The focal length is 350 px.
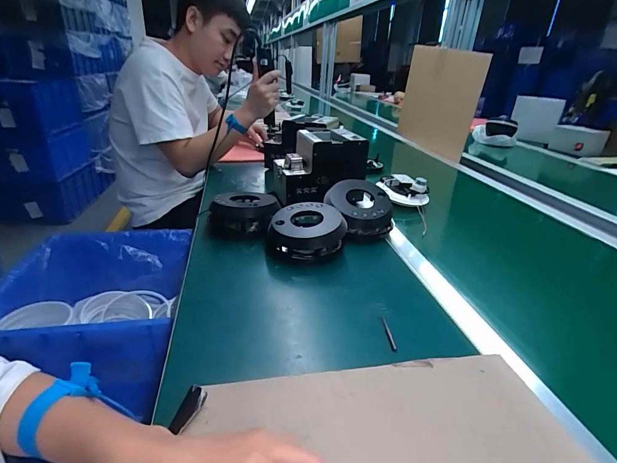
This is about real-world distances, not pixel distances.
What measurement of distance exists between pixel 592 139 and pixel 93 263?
1831 mm

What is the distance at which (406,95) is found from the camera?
1.613 meters

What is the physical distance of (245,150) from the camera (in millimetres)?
1154

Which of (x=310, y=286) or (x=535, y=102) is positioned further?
(x=535, y=102)

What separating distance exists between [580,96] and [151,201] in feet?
4.985

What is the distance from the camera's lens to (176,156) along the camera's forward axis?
96.2 cm

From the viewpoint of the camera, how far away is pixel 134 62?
88.1 centimetres

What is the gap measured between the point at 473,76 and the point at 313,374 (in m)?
1.222

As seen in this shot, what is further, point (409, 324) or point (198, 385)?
point (409, 324)

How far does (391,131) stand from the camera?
1.889 metres

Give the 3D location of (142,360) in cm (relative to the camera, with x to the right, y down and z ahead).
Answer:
(-32.8, 25.6, 68.4)

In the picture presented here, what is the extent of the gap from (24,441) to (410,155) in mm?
1346

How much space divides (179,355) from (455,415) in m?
0.286

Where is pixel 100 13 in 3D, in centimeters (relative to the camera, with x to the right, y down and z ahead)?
(-134.9, -141.3, 223.7)

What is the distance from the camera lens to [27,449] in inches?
10.36

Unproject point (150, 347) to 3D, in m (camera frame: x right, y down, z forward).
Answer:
(-0.309, 0.227, 0.678)

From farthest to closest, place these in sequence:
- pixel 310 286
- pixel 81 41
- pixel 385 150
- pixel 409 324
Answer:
pixel 81 41 > pixel 385 150 > pixel 310 286 > pixel 409 324

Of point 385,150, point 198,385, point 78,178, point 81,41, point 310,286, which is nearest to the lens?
point 198,385

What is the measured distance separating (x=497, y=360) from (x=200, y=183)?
0.984m

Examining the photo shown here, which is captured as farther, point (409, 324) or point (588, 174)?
point (588, 174)

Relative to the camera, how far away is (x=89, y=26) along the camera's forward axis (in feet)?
7.419

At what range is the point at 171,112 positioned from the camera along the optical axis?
3.002ft

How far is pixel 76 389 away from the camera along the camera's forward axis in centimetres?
28.3
